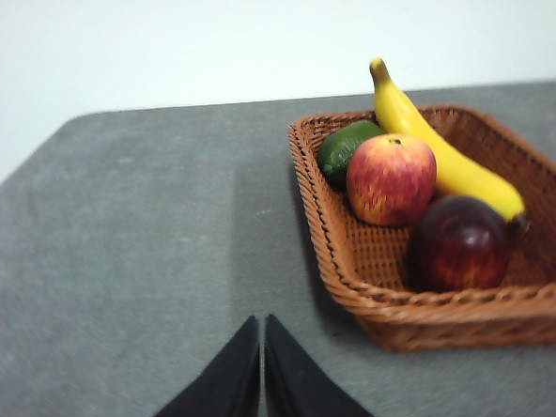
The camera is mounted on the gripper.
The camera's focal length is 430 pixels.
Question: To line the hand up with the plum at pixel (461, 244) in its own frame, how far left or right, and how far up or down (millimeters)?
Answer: right by 114 millimeters; down by 26 millimeters

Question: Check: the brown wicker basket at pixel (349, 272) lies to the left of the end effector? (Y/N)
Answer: N

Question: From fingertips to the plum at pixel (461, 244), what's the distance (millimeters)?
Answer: 169 millimeters

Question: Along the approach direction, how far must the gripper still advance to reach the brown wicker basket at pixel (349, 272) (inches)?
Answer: 4.1 inches

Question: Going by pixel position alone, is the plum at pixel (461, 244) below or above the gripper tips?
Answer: above

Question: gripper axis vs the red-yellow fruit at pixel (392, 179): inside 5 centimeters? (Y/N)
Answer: N

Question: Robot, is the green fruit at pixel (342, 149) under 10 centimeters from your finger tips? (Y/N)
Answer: N

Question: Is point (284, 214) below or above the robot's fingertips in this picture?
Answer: above

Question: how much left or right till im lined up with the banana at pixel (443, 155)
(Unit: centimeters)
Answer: right by 15.4 centimeters

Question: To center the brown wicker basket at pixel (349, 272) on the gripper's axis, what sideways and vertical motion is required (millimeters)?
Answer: right by 46 millimeters; down by 34 millimeters

